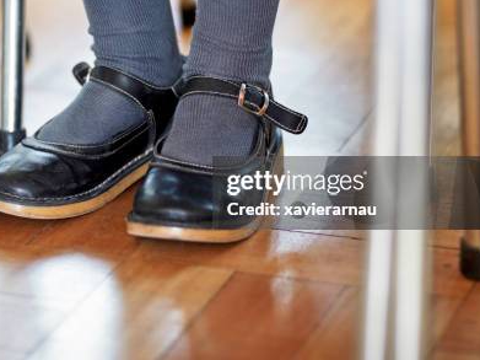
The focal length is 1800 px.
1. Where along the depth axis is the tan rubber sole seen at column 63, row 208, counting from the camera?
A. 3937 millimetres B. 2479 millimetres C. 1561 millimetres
C
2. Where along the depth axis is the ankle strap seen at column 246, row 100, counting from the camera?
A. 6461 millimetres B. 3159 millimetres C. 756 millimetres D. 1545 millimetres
D
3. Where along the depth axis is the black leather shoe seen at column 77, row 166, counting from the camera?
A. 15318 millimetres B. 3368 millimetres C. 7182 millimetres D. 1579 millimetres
D
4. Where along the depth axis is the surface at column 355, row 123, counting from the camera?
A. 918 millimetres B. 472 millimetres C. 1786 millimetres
C
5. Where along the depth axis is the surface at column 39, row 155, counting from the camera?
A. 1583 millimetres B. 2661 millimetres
A
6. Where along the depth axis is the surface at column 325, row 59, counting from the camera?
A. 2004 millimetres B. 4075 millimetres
A
